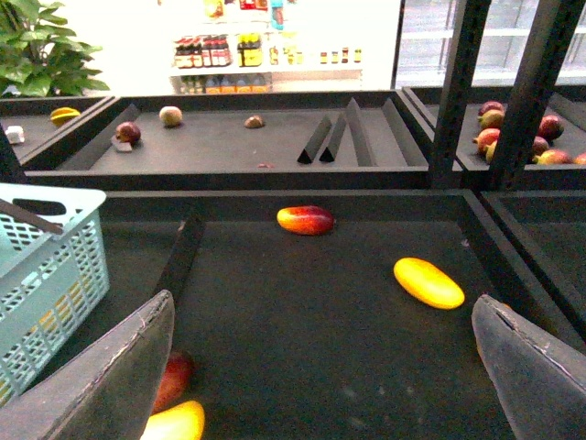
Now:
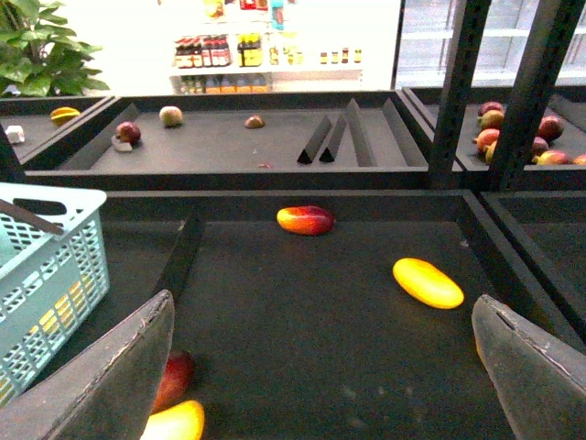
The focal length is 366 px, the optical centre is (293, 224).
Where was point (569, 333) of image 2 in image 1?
[569, 332]
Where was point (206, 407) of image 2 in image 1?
[206, 408]
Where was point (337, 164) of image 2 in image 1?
[337, 164]
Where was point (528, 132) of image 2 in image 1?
[529, 132]
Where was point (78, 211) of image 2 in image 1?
[77, 211]
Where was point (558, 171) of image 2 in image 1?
[558, 171]
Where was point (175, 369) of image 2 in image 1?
[175, 370]
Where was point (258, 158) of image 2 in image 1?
[258, 158]
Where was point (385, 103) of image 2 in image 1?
[385, 102]
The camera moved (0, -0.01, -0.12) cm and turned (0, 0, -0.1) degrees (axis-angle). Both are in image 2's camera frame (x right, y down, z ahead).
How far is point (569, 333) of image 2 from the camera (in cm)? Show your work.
Same point in image 1: (569, 332)
Lens distortion: small
With the camera's turn undone = (569, 332) rotated by (0, 0, 0.1) degrees = (569, 332)
Shift in y = 332 - 333 = -1 px, too small to triangulate
Depth by eye: about 50.3 cm
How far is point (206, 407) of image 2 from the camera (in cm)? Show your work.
Same point in image 1: (206, 408)
Lens distortion: small
With the camera's turn undone = (206, 408) rotated by (0, 0, 0.1) degrees = (206, 408)
Shift in y = 408 - 407 = 1 px, too small to triangulate
Depth by eye: about 48.3 cm
